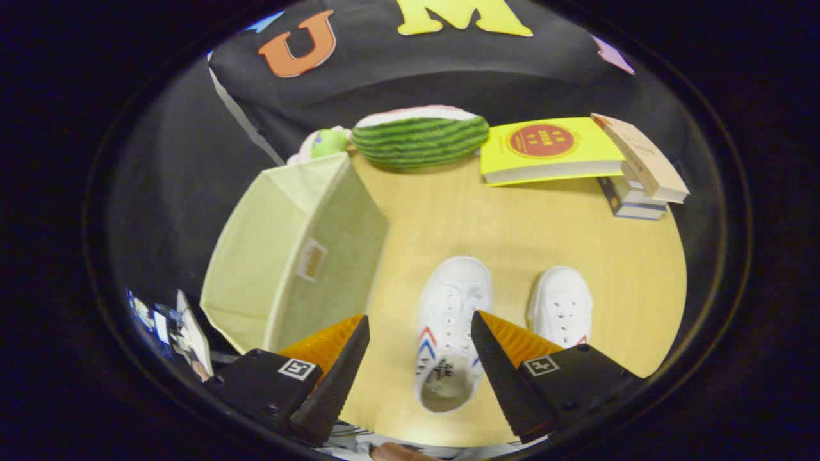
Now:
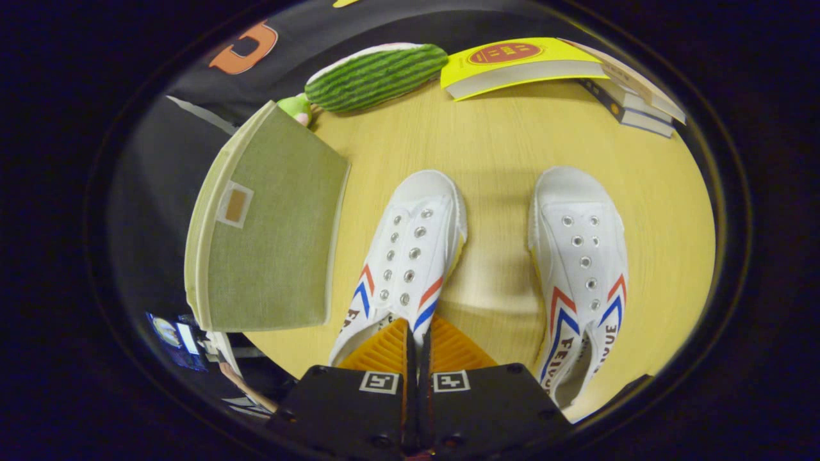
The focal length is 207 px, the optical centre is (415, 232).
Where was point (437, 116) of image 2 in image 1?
[472, 198]
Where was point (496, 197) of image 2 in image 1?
[510, 278]
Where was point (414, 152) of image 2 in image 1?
[450, 230]
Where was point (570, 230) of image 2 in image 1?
[557, 310]
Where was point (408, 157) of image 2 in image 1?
[445, 234]
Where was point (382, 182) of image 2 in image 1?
[421, 251]
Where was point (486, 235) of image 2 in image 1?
[499, 305]
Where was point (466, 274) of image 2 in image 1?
hidden
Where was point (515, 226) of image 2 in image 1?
[519, 300]
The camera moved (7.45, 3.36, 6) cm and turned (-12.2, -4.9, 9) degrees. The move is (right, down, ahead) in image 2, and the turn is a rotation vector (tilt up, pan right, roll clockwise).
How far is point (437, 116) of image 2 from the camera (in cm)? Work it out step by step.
Same point in image 1: (472, 198)
Lens distortion: too large to triangulate
Depth ≈ 23.8 cm
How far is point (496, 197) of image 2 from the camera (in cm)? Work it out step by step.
Same point in image 1: (510, 278)
Lens distortion: too large to triangulate
Depth ≈ 18.1 cm
